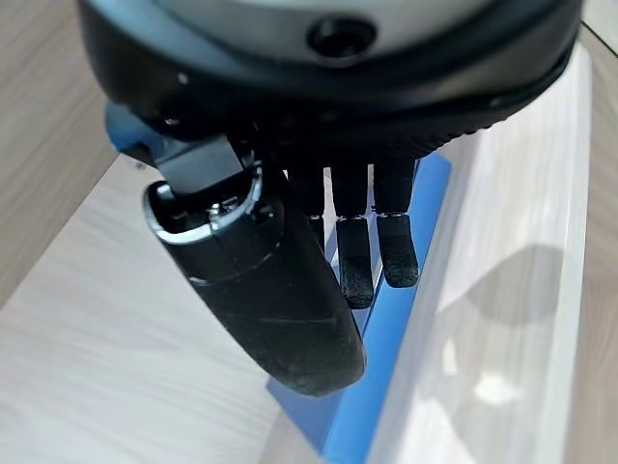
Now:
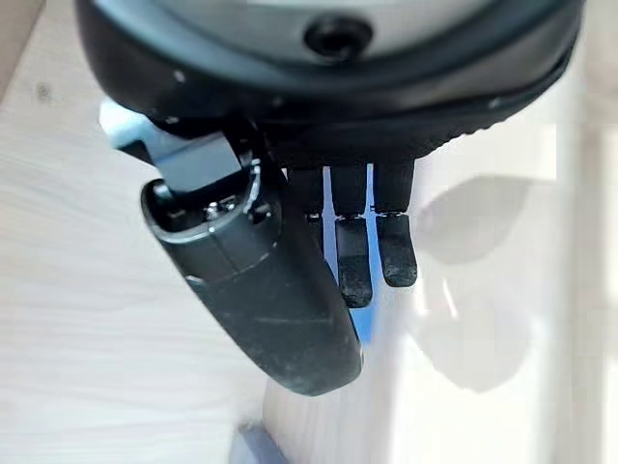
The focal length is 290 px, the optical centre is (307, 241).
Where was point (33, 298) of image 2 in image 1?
[90, 353]
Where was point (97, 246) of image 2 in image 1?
[151, 312]
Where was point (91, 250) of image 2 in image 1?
[146, 315]
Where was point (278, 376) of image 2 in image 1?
on the gripper
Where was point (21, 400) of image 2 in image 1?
[56, 449]
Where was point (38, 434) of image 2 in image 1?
out of view
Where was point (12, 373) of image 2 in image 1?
[55, 421]
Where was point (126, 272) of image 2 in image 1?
[170, 338]
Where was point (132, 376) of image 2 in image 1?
[154, 444]
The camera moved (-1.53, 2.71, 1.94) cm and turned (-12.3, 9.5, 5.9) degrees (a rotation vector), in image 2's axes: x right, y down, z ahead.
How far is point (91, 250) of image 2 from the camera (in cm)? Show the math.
In image 1: (146, 315)
Lens distortion: small
Corrected for the turn = (146, 315) rotated by (12.3, -9.5, -5.9) degrees = (91, 275)
Disparity in y = 275 - 250 = 25 px
Pixels from centre = 275 - 241 = 34 px
Depth = (focal length * move down - pixels from centre * move ahead) / disparity = (290 * 2.71 - 34 * 1.94) / 25 = (785.9 - 65.96) / 25 = 719.94 / 25 = 28.8 cm
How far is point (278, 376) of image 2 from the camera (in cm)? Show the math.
In image 1: it moves with the camera, so can't triangulate
Estimated depth ~ 7.8 cm
